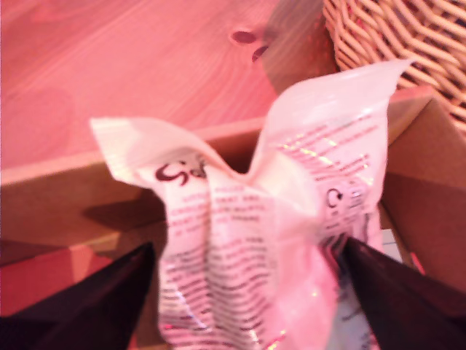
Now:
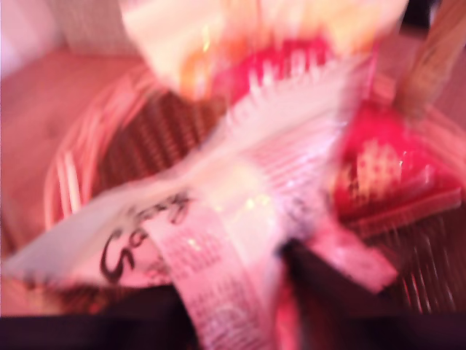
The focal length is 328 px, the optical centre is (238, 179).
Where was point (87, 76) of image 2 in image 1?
out of view
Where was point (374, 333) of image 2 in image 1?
on the gripper
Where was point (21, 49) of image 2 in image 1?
out of view
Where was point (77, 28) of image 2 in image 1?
out of view
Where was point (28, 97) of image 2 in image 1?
out of view
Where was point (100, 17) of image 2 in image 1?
out of view
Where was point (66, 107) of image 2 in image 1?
out of view
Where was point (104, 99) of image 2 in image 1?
out of view
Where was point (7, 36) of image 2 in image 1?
out of view
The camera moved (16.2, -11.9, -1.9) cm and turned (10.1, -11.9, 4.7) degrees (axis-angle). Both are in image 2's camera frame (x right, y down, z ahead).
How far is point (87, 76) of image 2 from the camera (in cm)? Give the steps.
Match in image 1: out of view, so can't triangulate
Estimated depth ~ 40.7 cm
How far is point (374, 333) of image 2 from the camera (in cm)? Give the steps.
Match in image 1: it moves with the camera, so can't triangulate
Estimated depth ~ 6.6 cm
